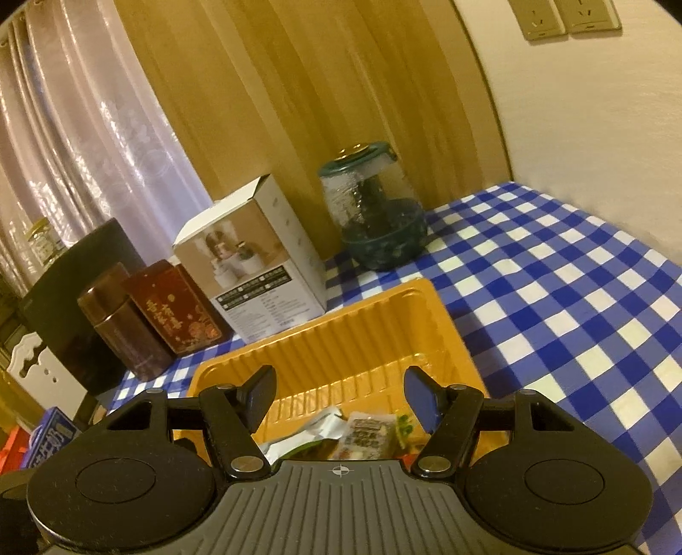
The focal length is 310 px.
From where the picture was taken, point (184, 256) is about 38 centimetres away.
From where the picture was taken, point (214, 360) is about 34 centimetres away.
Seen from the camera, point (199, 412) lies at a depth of 8 centimetres.
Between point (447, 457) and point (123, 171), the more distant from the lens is point (123, 171).
